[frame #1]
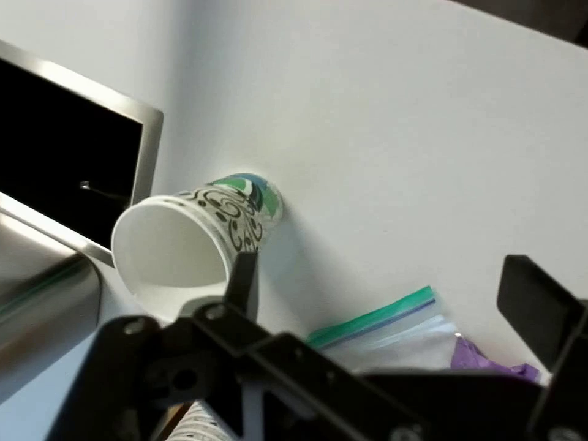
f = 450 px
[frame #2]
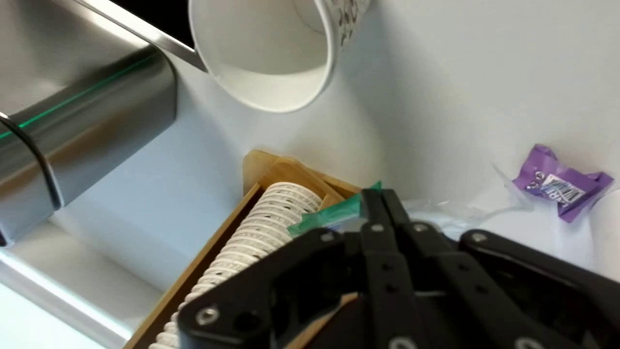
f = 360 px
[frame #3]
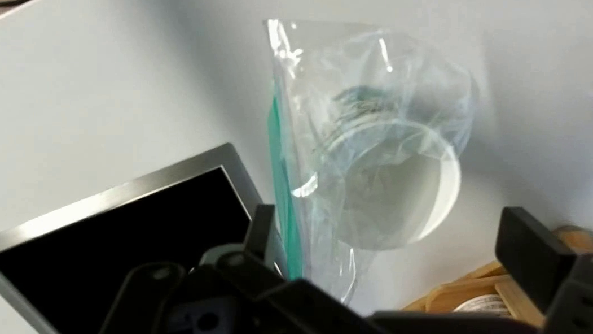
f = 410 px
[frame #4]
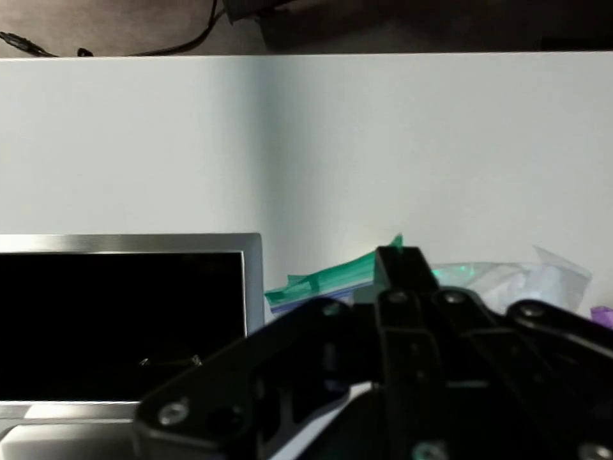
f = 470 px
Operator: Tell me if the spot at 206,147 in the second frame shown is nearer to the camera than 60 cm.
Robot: Yes
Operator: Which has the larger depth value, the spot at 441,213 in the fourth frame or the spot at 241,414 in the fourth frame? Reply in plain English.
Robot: It would be the spot at 441,213 in the fourth frame.
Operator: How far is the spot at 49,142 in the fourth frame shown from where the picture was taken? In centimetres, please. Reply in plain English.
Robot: Approximately 41.5 cm.
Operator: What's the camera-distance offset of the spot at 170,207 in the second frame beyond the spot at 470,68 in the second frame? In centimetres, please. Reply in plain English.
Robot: Just about 33.2 cm.
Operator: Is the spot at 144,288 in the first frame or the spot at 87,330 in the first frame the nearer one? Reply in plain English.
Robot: The spot at 144,288 in the first frame.
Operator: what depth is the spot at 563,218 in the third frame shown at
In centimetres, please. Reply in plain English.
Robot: It's about 39.9 cm away.
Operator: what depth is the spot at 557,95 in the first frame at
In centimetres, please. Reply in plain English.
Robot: It's about 28.4 cm away.
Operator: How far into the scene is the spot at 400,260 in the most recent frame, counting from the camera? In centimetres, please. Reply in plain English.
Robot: Somewhere near 15.5 cm.
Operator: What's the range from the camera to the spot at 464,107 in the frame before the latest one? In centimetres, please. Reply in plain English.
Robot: I'd estimate 34.5 cm.
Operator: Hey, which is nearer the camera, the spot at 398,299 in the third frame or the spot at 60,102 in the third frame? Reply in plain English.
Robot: The spot at 60,102 in the third frame is closer to the camera.
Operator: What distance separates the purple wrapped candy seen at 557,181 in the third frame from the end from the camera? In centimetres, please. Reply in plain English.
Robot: 28.4 cm.
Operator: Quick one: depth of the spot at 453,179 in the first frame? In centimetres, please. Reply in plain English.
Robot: The spot at 453,179 in the first frame sits about 32.7 cm away.
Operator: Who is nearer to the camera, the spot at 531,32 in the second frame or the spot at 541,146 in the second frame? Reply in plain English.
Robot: The spot at 531,32 in the second frame is in front.
